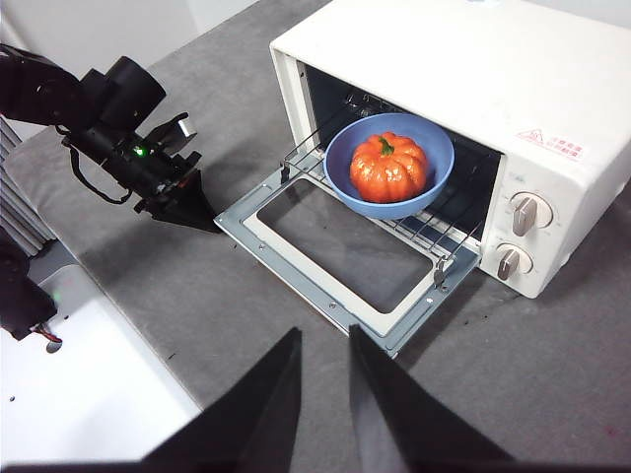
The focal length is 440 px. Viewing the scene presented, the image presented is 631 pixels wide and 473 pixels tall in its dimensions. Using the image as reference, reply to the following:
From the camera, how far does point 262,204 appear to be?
22.91 inches

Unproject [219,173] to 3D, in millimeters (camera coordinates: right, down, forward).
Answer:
(-160, -94, 683)

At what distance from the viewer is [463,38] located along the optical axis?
0.45 m

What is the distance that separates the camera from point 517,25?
449 mm

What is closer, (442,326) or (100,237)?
(442,326)

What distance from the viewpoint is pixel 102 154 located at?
1.628 feet

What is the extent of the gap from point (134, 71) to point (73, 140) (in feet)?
0.34

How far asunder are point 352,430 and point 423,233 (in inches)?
9.16

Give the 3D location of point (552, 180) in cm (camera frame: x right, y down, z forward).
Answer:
(17.5, -4.2, 34.2)

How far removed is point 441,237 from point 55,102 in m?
0.41

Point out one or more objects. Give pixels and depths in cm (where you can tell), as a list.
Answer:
- blue bowl (389, 164): 45.3 cm
- steamer (473, 109): 38.6 cm
- wire rack (416, 233)

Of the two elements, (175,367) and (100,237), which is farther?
(100,237)

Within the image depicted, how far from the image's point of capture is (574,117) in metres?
0.36

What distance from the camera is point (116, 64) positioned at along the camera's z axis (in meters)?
0.49

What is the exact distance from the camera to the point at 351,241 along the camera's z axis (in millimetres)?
574

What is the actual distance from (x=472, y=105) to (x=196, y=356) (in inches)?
15.35

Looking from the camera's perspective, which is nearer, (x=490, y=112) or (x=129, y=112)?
(x=490, y=112)

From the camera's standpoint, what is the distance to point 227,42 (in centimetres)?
90.4
